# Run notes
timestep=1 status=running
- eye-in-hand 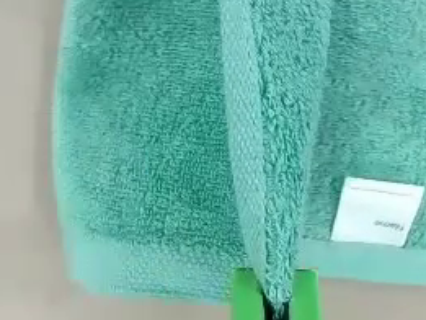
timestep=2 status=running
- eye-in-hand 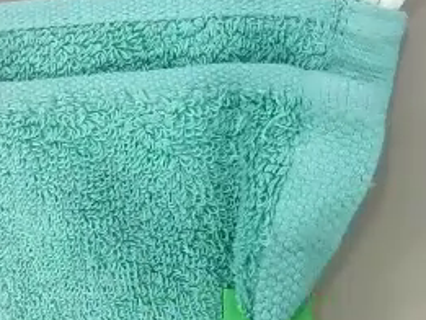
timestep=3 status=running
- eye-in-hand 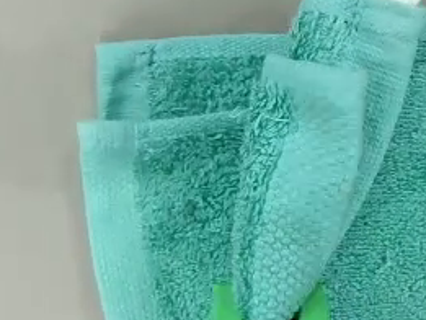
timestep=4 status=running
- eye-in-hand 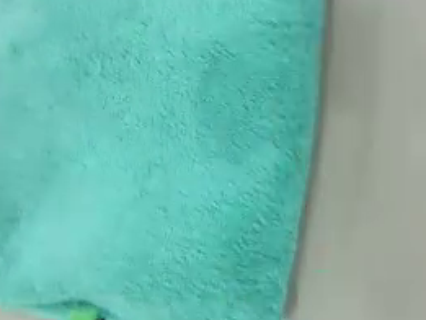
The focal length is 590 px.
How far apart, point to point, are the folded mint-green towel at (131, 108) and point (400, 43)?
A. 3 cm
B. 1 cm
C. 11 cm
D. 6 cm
C

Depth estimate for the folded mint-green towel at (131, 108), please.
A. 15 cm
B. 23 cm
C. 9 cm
B

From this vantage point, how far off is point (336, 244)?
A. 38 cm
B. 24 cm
B

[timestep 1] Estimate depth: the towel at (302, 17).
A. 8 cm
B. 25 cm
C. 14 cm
C

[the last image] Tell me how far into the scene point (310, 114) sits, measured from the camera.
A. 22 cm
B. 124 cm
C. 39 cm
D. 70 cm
A

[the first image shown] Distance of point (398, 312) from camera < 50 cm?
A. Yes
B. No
A

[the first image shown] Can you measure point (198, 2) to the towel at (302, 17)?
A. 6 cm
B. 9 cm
A

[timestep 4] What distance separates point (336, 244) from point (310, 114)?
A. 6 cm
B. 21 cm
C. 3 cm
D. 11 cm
A

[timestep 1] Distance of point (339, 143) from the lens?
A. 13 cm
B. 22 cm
B

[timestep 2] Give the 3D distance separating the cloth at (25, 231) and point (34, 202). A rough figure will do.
1 cm.

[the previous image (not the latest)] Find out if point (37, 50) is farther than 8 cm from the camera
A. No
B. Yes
B

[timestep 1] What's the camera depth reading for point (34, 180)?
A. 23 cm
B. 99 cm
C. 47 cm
A

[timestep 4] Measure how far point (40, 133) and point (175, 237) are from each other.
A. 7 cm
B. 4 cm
A

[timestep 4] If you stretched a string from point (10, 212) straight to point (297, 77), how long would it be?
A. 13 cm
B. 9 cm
A

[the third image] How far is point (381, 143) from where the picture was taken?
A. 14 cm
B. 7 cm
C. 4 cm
A

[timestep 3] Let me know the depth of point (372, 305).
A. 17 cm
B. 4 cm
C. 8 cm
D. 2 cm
A

